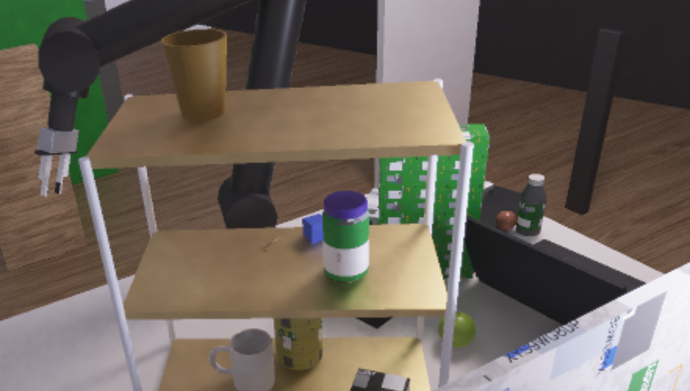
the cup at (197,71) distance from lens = 830mm
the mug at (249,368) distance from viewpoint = 1023mm
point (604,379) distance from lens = 806mm
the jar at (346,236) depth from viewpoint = 897mm
